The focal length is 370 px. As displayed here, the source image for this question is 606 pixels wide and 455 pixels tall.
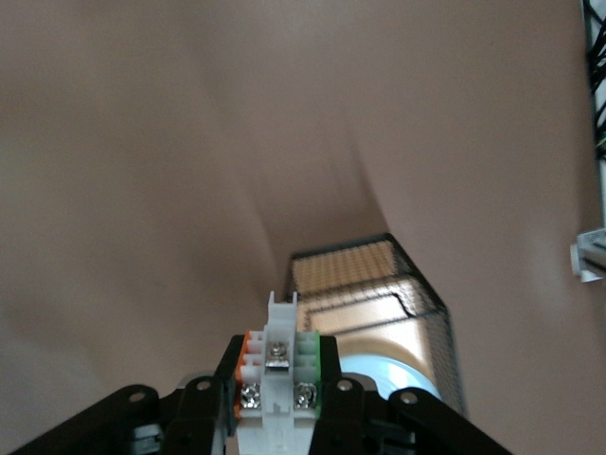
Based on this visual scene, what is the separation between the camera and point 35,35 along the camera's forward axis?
19.79 inches

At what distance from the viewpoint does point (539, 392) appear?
0.62m

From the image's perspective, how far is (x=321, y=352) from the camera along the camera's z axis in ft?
0.48

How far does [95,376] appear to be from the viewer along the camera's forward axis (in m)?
0.64

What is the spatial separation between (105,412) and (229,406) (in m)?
0.04

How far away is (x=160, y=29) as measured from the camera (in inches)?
19.58

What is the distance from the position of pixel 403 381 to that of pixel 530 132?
388 mm

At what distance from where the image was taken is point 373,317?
425 millimetres

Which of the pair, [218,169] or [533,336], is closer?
[218,169]

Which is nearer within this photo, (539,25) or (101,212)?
(539,25)

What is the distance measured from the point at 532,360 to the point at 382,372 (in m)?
0.34

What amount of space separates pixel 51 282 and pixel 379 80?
0.60 metres

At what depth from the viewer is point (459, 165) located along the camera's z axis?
53.2 cm

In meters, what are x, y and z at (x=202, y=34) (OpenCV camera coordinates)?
(-0.142, -0.269, 0.497)

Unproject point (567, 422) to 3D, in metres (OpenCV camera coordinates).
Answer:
(0.457, 0.333, 0.637)

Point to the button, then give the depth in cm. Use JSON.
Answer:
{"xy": [279, 340], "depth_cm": 13.3}

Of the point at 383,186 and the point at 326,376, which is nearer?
the point at 326,376

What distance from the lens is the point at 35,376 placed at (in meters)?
0.64
